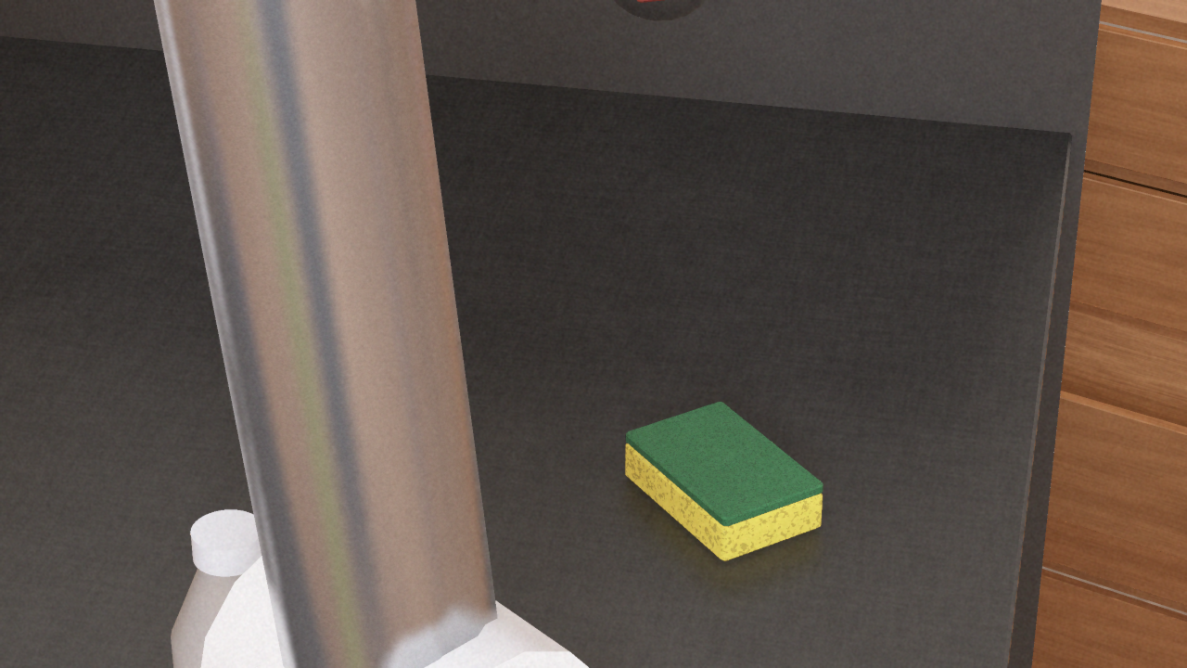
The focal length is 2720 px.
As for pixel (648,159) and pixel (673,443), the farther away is pixel (648,159).
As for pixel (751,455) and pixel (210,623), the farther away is pixel (751,455).
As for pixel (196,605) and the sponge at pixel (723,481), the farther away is the sponge at pixel (723,481).
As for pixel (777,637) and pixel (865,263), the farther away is pixel (865,263).
